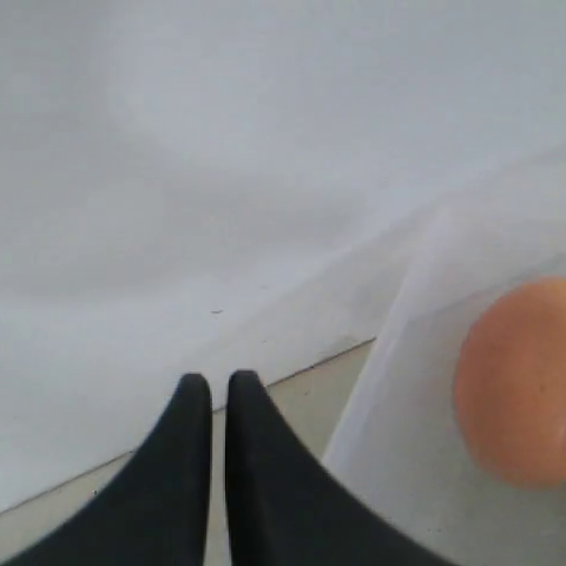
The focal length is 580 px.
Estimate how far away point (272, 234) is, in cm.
18.9
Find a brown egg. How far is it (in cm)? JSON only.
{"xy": [524, 392], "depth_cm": 14.6}
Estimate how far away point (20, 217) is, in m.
0.170
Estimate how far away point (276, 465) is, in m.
0.082
